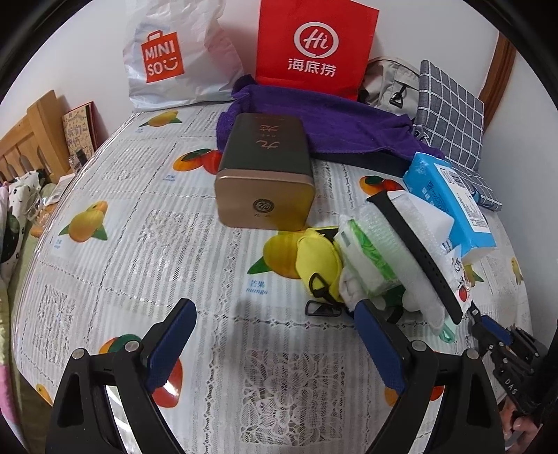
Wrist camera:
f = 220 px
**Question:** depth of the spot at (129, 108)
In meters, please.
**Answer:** I'd estimate 0.449 m.

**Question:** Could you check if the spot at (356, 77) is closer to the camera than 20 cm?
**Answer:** nope

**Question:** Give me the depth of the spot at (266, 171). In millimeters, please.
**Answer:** Roughly 158 mm.

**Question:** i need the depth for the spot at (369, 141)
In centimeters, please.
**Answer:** I'd say 32.1 cm.

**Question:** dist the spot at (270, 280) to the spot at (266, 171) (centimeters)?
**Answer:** Close to 8.8 cm.

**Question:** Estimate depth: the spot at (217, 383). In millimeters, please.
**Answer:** That's 128 mm.

